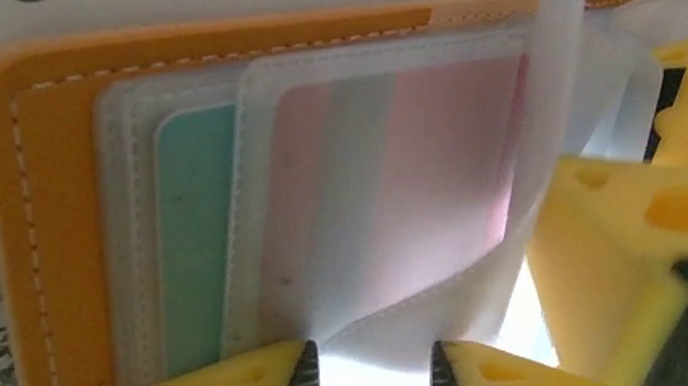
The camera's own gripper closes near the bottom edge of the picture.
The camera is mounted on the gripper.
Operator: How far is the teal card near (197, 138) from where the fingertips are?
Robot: 0.047 m
